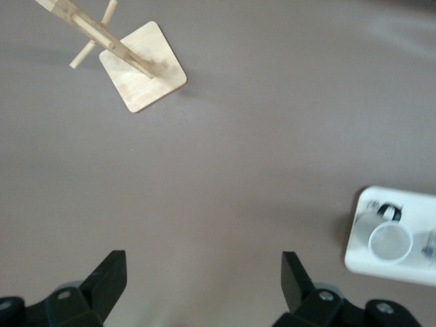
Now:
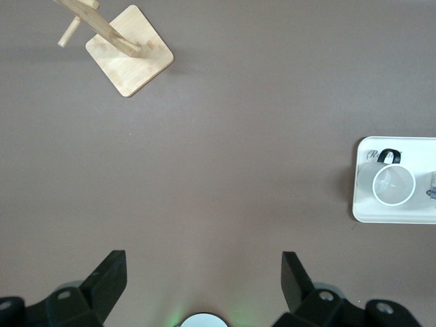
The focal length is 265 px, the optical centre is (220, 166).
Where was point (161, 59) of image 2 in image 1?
[174, 80]
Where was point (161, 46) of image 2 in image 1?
[175, 67]
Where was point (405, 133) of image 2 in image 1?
[409, 188]
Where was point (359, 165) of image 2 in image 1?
[358, 213]
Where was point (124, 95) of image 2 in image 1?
[131, 111]
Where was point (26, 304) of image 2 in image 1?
on the gripper
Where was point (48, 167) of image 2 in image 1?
[45, 170]
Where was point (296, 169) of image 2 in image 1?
[294, 208]
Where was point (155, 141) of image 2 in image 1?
[156, 160]
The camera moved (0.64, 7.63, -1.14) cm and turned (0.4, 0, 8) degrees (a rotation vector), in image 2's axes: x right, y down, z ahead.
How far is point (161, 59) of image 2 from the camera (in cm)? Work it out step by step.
In image 1: (174, 80)
Lens distortion: small
Without the rotation = (174, 80) rotated by (-0.4, 0, -8) degrees = (163, 89)
Shift in y = 89 − 59 = 30 px
Pixels from centre = 89 − 166 = -77 px
Depth = (focal length × move down − pixels from centre × move ahead) ÷ shift = (265 × 7.63 − (-77) × (-1.14)) ÷ 30 = (2021.95 − 87.78) ÷ 30 = 1934.17 ÷ 30 = 64.5 cm
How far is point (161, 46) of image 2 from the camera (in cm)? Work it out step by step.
In image 1: (175, 67)
Lens distortion: small
Without the rotation = (175, 67) rotated by (-0.4, 0, -8) degrees = (162, 76)
Shift in y = 76 − 46 = 30 px
Pixels from centre = 76 − 166 = -90 px
Depth = (focal length × move down − pixels from centre × move ahead) ÷ shift = (265 × 7.63 − (-90) × (-1.14)) ÷ 30 = (2021.95 − 102.6) ÷ 30 = 1919.35 ÷ 30 = 64.0 cm
